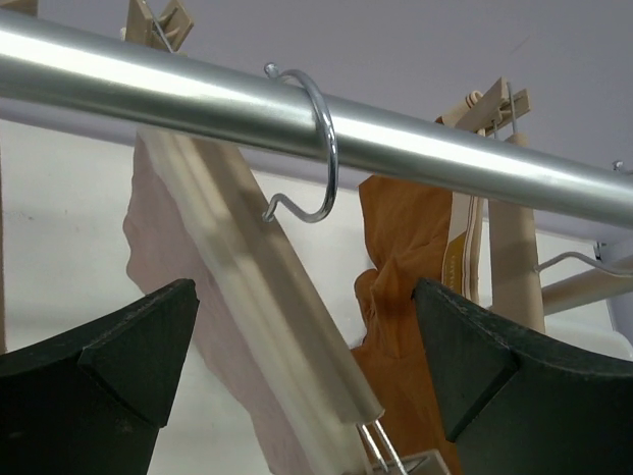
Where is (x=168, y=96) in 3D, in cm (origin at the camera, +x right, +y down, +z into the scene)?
(-3.6, -3.5, 9.9)

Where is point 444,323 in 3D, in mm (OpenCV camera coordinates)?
(38, 26, 117)

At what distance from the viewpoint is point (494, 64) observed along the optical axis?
413 millimetres

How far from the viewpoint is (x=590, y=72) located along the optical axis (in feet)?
1.35

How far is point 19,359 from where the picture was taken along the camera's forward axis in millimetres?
77

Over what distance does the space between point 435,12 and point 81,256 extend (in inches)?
19.18

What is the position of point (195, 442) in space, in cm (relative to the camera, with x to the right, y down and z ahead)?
(-14.3, 24.2, 46.5)

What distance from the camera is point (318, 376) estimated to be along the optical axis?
0.548 ft

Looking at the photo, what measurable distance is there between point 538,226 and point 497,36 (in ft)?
1.59

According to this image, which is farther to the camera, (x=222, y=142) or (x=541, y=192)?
(x=541, y=192)

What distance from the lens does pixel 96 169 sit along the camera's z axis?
549 mm

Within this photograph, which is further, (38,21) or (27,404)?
(38,21)

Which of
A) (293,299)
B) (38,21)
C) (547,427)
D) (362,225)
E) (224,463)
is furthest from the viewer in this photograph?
(362,225)

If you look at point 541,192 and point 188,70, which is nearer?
point 188,70

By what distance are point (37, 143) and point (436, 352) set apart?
0.61 m

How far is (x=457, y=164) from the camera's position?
0.412 feet

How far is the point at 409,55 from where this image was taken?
0.41 m

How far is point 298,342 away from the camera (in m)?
0.17

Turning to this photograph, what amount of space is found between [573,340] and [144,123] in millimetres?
654

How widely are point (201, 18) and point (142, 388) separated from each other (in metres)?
0.39

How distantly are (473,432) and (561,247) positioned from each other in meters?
0.81

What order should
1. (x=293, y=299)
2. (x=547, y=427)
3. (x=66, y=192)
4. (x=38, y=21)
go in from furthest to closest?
(x=66, y=192) → (x=293, y=299) → (x=38, y=21) → (x=547, y=427)

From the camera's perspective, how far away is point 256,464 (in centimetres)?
47.5
